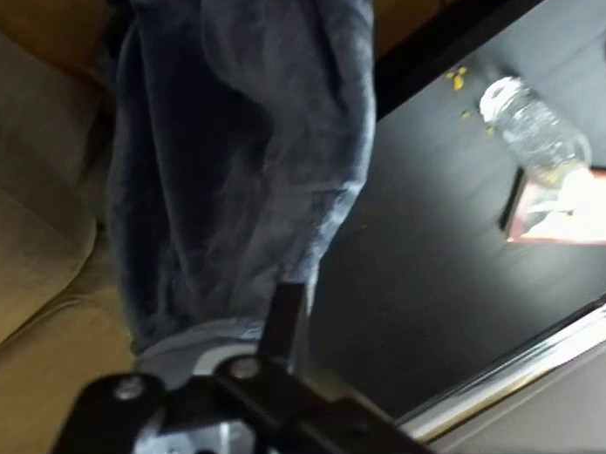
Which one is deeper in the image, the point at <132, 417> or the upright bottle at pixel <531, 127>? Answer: upright bottle at pixel <531, 127>
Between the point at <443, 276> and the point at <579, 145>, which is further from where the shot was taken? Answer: point at <443, 276>
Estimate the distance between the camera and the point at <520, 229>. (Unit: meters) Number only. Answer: 0.810
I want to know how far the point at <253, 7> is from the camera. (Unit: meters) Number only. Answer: 0.567
